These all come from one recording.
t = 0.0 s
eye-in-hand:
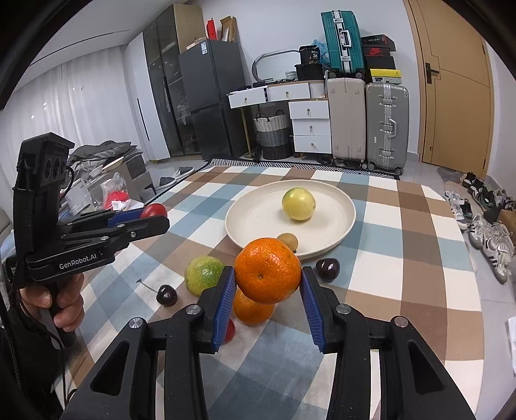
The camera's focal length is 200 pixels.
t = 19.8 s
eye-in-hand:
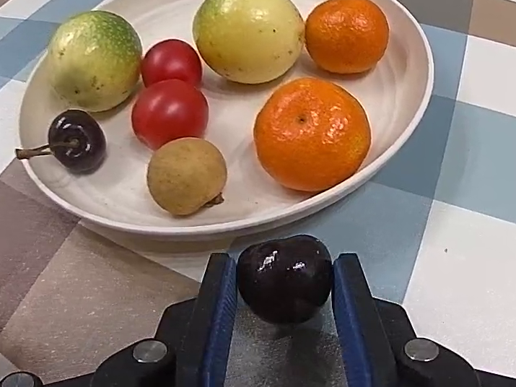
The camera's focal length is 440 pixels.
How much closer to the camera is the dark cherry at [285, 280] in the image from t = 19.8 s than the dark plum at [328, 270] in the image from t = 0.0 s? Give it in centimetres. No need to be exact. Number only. 9
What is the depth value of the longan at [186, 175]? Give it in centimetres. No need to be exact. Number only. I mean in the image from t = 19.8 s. 15
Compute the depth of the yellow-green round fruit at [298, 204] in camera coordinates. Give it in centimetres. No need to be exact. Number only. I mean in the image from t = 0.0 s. 28
